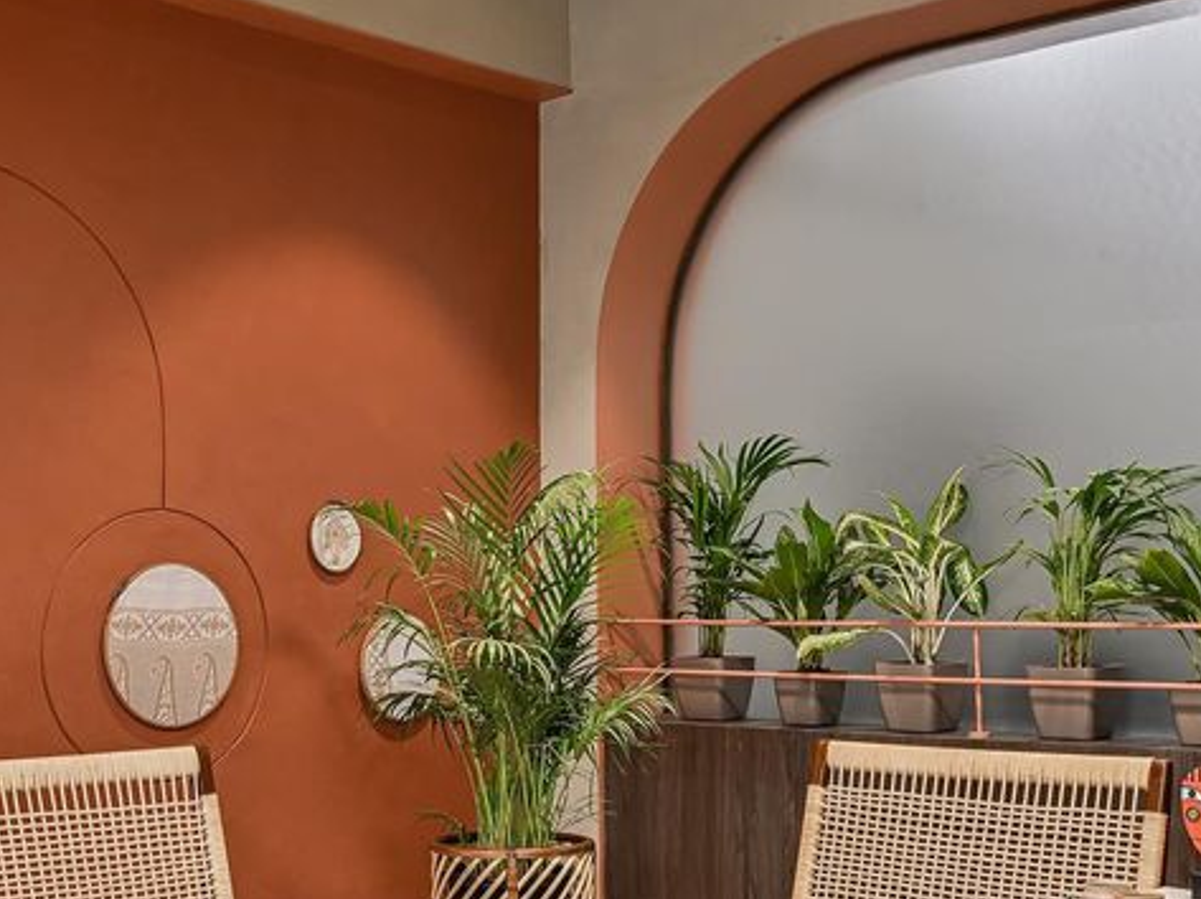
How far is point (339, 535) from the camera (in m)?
5.449
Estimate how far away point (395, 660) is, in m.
5.543
